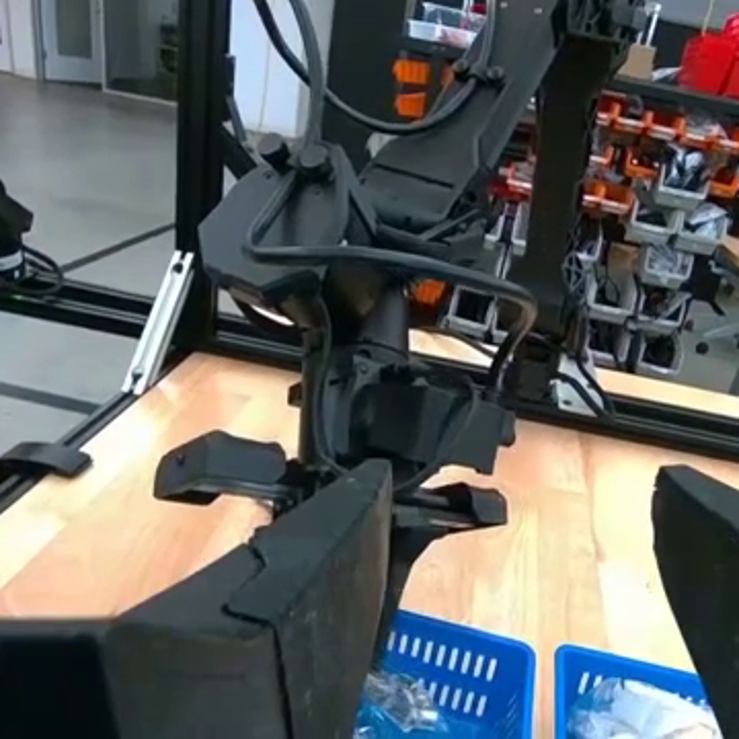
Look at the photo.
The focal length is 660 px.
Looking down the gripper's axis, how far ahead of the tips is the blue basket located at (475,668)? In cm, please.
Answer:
18.0 cm
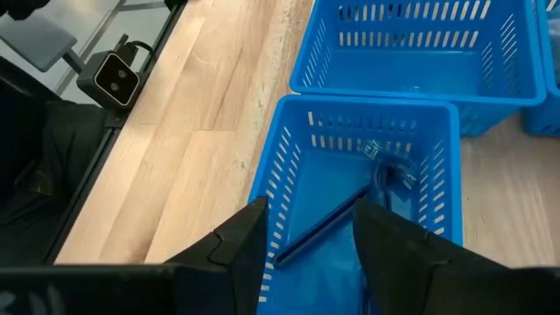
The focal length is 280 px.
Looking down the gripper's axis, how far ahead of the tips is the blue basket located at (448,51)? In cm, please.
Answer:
17.1 cm
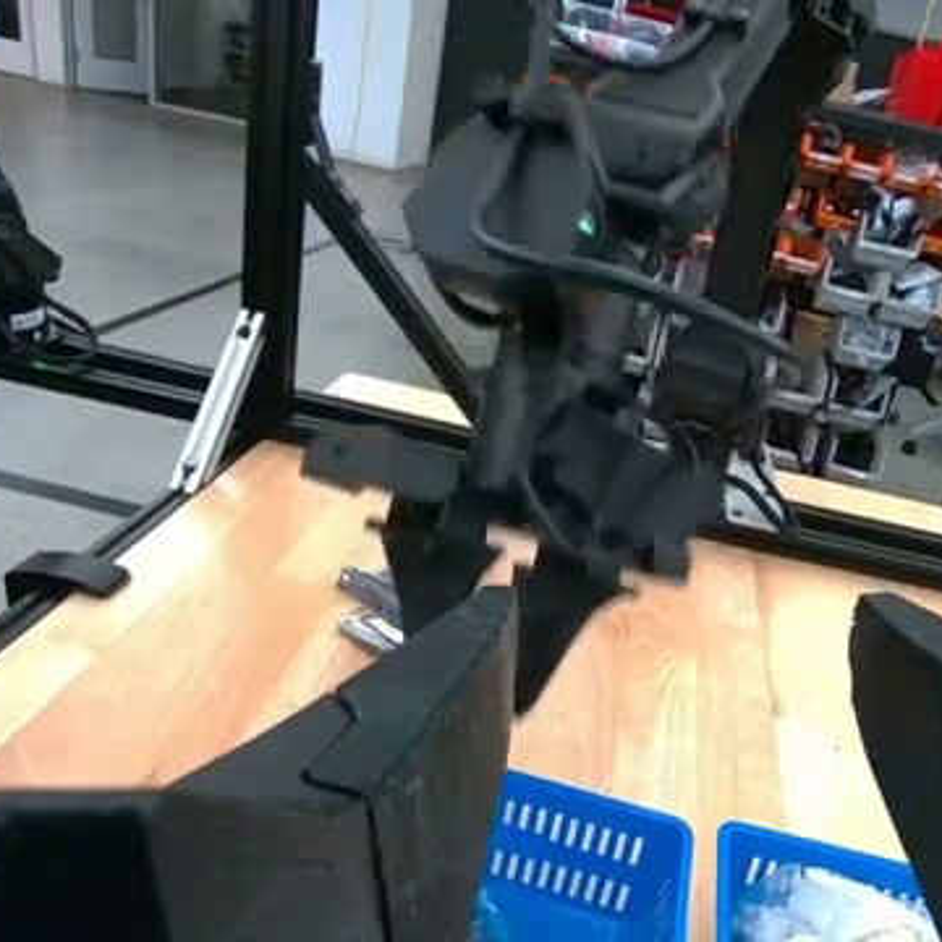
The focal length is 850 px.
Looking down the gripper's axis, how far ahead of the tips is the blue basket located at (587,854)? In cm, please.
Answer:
18.1 cm
